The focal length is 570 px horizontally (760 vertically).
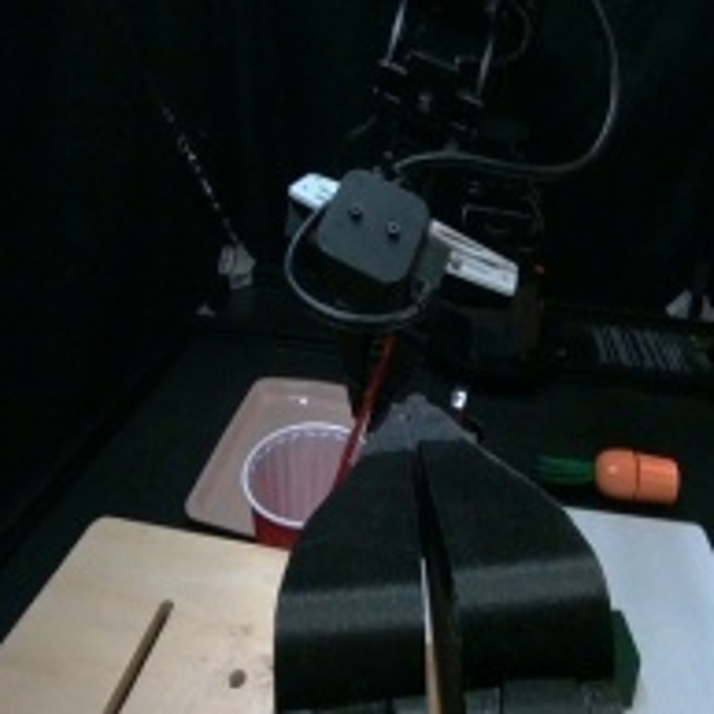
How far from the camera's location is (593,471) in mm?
589

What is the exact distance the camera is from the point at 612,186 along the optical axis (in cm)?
90.4

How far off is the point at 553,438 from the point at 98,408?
1.757ft

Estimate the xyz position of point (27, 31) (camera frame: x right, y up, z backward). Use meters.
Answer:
(-0.314, 0.233, -0.560)

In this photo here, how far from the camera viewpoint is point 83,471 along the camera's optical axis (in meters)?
0.618

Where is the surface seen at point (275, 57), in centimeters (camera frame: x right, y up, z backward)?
(-13.2, 36.8, -93.8)

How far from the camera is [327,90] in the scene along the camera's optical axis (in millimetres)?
940

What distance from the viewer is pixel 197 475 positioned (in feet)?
2.012

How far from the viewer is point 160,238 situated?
0.816 m

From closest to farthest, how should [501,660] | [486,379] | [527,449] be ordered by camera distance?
[501,660]
[527,449]
[486,379]

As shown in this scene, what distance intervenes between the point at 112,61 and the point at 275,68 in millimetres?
316

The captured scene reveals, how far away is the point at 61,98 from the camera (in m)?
0.609

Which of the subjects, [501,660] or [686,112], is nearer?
[501,660]

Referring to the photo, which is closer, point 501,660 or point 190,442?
point 501,660

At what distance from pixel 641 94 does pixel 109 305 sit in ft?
2.623

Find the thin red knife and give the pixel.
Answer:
(364, 430)

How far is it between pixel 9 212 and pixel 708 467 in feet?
2.476

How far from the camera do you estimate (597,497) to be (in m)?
0.586
